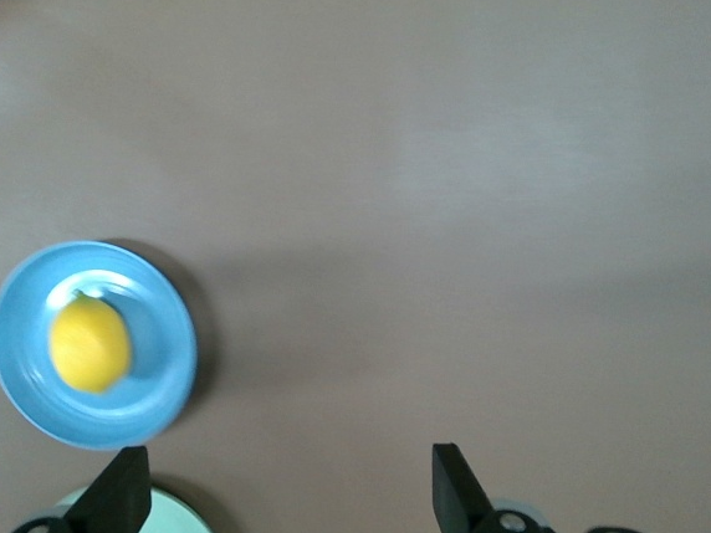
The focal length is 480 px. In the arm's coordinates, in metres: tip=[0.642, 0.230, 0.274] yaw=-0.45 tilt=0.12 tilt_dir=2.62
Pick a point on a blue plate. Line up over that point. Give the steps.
Blue plate: at (159, 399)
Where the gripper would land: (343, 311)
Error right in the picture ≈ -0.169 m
Error up in the picture ≈ -0.080 m
Picture right, in the arm's axes = (cos(yaw), sin(yaw)) = (cos(-0.45), sin(-0.45)) = (0.900, -0.435)
Picture up, in the arm's axes = (-sin(yaw), cos(yaw)) = (0.435, 0.900)
Move = error right × picture right + error up × picture up = -0.169 × (0.900, -0.435) + (-0.080) × (0.435, 0.900) = (-0.187, 0.002) m
New position = tip + move = (0.642, 0.230) + (-0.187, 0.002) = (0.455, 0.232) m
Distance to move = √((-0.187)² + 0.002²) = 0.187 m
Lined up already (within 0.02 m)? 0.187 ≥ 0.02, so no
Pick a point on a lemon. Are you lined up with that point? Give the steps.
Lemon: at (90, 344)
Where the gripper would land: (343, 311)
Error right in the picture ≈ -0.201 m
Error up in the picture ≈ -0.017 m
Picture right, in the arm's axes = (cos(yaw), sin(yaw)) = (cos(-0.45), sin(-0.45)) = (0.900, -0.435)
Picture up, in the arm's axes = (-sin(yaw), cos(yaw)) = (0.435, 0.900)
Move = error right × picture right + error up × picture up = -0.201 × (0.900, -0.435) + (-0.017) × (0.435, 0.900) = (-0.188, 0.072) m
New position = tip + move = (0.642, 0.230) + (-0.188, 0.072) = (0.454, 0.302) m
Distance to move = √((-0.188)² + 0.072²) = 0.201 m
Lined up (within 0.02 m)? 0.201 ≥ 0.02, so no
